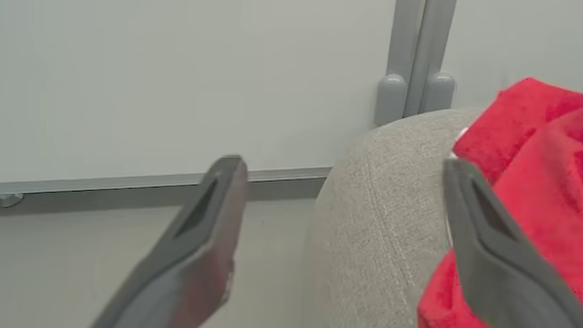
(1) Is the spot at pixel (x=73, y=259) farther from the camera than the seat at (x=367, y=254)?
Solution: Yes
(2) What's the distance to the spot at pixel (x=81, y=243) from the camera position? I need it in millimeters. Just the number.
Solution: 728
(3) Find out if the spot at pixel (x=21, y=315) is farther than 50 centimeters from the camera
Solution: Yes
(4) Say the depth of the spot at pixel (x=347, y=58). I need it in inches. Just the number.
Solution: 24.9
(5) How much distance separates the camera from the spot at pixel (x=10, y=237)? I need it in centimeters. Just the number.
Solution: 73.3
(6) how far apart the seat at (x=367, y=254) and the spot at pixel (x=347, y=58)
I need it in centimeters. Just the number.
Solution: 37.0
